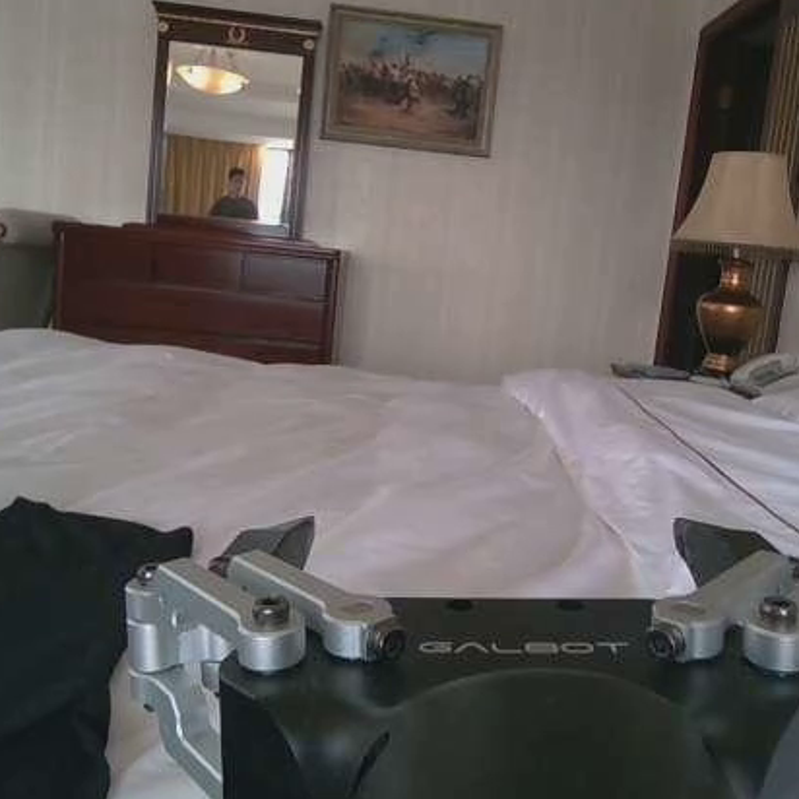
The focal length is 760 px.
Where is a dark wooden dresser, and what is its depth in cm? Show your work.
Pixel: (218, 289)
Endpoints: (57, 268), (335, 308)
Apparent size = sqrt((335 - 57)^2 + (308 - 268)^2) = 281 px
Physical size: about 114.9 cm
Depth = focal length * physical size / apparent size = 760 * 114.9 / 281 = 310.8 cm
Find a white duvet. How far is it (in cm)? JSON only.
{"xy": [543, 487], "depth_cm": 94.8}
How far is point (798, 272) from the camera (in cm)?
253.3
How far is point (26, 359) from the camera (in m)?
1.363
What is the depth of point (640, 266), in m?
3.781
